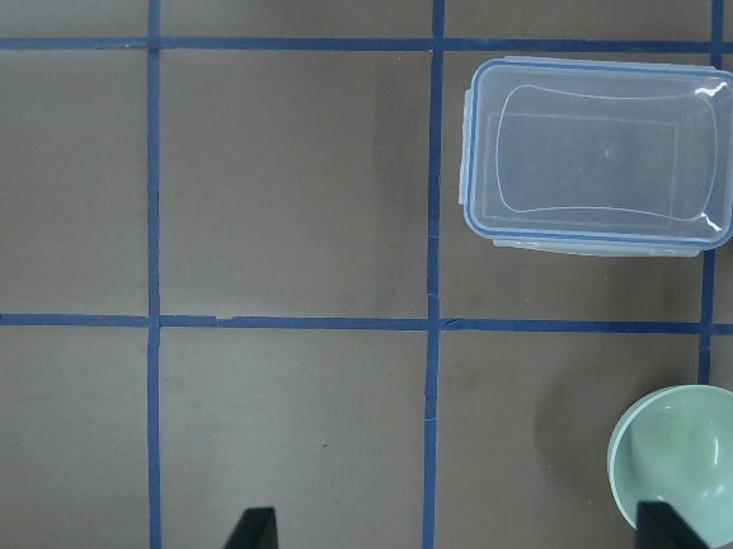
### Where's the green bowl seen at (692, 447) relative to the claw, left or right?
Looks like right.

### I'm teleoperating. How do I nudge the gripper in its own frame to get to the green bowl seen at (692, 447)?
Move the gripper 236 mm to the right, 100 mm down and 347 mm forward.

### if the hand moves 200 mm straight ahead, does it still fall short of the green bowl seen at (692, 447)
Yes

